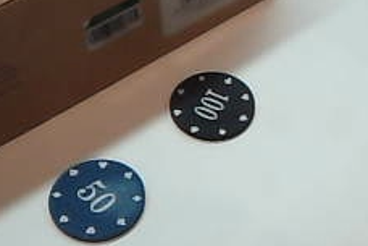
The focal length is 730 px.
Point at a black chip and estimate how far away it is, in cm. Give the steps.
Pixel: (215, 104)
Edges: (170, 107), (254, 107)
Size in pixels = 254 - 170 = 84 px
Physical size ≈ 3.8 cm
Distance = focal length * physical size / size in pixels = 730 * 3.8 / 84 = 33.0 cm
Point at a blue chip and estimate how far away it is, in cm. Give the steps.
Pixel: (99, 198)
Edges: (49, 201), (144, 201)
Size in pixels = 144 - 49 = 95 px
Physical size ≈ 3.8 cm
Distance = focal length * physical size / size in pixels = 730 * 3.8 / 95 = 29.2 cm
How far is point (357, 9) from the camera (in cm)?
37.4
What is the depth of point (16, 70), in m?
0.292
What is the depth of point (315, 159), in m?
0.318
